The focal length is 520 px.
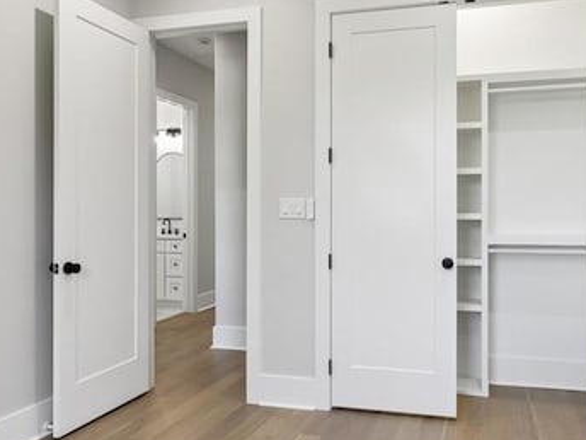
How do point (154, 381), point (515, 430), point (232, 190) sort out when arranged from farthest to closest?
point (232, 190) → point (154, 381) → point (515, 430)

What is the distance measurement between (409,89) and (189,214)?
3.70 meters

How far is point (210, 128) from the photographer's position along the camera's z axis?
20.7 feet

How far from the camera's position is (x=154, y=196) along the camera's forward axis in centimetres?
354

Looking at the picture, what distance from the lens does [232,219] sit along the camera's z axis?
4636mm

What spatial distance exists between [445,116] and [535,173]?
939 millimetres

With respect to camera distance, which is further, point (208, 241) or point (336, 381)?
point (208, 241)

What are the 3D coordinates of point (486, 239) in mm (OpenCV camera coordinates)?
(1187, 119, 3078)

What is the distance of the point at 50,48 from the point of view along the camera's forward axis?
2913 millimetres

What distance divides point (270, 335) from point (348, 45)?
174 centimetres

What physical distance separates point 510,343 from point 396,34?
2.08 meters

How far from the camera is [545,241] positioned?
312 centimetres

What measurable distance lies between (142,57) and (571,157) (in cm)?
277

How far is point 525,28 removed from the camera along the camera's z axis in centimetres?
323

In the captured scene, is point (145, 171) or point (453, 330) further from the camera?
point (145, 171)

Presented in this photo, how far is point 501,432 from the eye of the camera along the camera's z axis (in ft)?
8.44

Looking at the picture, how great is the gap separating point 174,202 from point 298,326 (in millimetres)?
3818

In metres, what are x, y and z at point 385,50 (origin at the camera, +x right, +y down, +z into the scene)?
(0.52, -0.95, 2.86)

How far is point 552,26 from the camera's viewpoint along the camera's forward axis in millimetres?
3178

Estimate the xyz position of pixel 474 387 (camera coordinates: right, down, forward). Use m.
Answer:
(1.15, 1.06, 3.20)

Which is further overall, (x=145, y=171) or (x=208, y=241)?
(x=208, y=241)

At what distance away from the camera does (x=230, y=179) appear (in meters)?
4.62

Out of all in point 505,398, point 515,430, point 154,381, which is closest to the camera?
point 515,430
